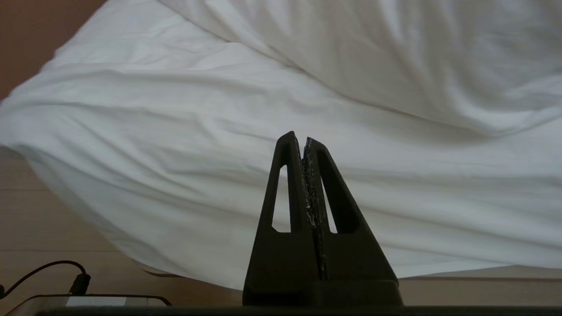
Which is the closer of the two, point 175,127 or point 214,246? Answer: Point 175,127
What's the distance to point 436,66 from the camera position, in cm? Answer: 20.5 centimetres
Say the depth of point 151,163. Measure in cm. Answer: 32.5 centimetres
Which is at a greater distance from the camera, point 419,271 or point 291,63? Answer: Point 419,271
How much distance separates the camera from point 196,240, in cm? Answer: 40.2 centimetres
